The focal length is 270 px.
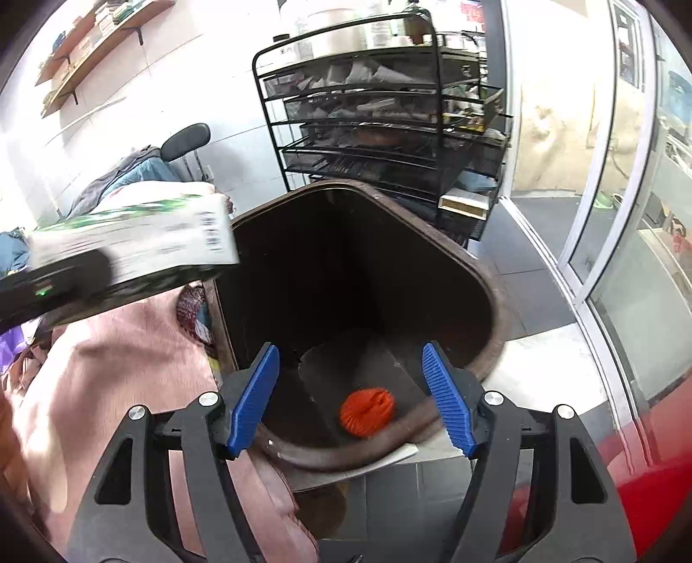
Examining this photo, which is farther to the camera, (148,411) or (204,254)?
(204,254)

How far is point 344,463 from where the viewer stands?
4.49 inches

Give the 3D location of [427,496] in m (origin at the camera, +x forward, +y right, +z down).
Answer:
(0.514, 0.206, 0.579)

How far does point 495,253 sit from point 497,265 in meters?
0.073

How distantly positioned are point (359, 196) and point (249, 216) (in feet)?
0.455

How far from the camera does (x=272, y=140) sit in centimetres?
63.5

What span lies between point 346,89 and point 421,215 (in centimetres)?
30.5

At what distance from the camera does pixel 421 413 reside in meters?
0.127

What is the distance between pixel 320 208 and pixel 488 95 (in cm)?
56.8

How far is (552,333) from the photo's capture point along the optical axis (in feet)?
2.449

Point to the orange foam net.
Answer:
(368, 411)

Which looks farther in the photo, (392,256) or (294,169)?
(294,169)

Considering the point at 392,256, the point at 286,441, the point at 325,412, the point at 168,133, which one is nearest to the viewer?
the point at 286,441

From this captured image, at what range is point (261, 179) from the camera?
1.280m

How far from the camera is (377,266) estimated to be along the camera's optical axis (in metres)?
0.350

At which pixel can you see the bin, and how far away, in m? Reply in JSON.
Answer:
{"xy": [497, 303], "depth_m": 0.168}

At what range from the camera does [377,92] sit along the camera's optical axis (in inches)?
16.21

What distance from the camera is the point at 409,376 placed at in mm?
422

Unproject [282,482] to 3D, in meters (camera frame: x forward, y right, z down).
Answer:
(0.129, -0.044, 0.129)
